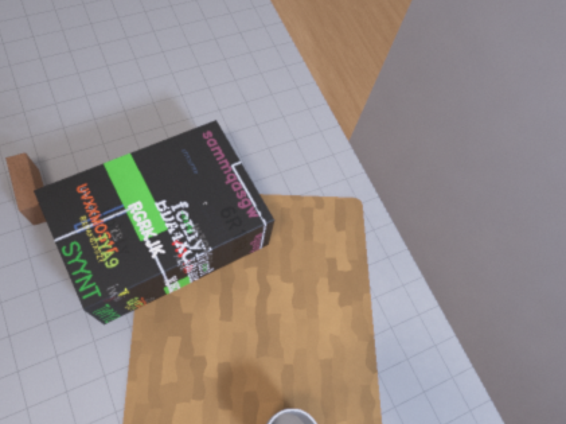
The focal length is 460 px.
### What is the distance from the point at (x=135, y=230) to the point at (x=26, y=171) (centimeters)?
12

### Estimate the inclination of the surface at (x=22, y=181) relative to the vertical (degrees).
90

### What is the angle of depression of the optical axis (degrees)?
65

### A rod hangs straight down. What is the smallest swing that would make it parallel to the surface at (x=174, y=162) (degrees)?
90

